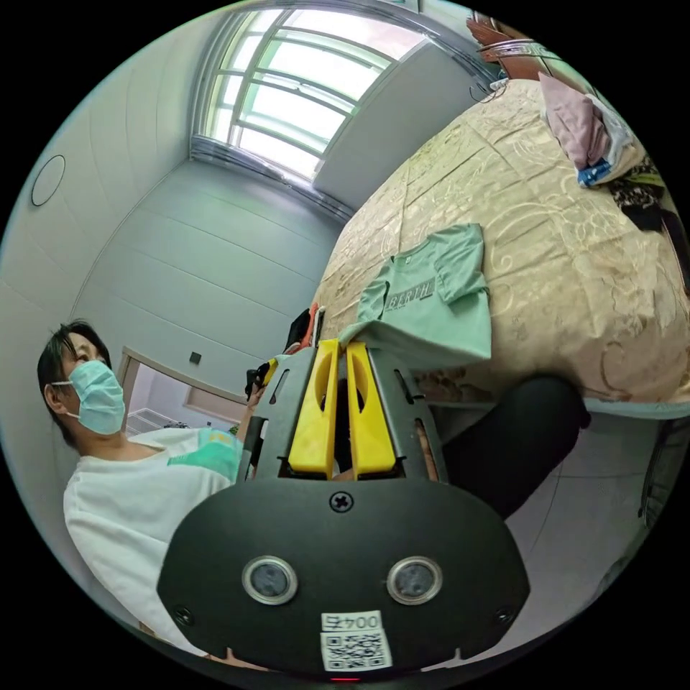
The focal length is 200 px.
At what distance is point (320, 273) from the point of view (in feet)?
8.63

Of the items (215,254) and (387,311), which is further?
(215,254)

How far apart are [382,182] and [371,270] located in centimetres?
194.8

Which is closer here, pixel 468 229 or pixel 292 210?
pixel 468 229

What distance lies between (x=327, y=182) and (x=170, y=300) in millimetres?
2507

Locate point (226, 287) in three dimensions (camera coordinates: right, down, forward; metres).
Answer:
(-1.410, -0.729, 2.020)

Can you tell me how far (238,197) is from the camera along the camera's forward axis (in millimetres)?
2097

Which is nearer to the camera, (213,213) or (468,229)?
(468,229)

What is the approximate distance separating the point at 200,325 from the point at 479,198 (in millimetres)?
2508

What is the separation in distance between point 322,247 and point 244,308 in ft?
4.70

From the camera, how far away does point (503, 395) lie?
0.33 m

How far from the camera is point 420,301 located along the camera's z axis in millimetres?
574

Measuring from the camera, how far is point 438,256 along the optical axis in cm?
57.6

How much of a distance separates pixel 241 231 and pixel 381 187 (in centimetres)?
181.6

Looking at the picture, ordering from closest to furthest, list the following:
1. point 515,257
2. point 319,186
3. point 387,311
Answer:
point 515,257
point 387,311
point 319,186

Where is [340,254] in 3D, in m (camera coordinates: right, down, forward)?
(-0.065, -0.884, 1.717)

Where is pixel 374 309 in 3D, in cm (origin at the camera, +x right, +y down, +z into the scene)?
(11.0, -16.6, 79.2)

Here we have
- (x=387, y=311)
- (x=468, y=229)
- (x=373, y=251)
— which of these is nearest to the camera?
(x=468, y=229)

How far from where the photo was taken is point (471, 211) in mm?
490

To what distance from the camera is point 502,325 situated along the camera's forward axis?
328 mm

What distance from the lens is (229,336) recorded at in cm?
201.6

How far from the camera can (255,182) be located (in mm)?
2216

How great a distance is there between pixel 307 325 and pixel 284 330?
42.98 inches
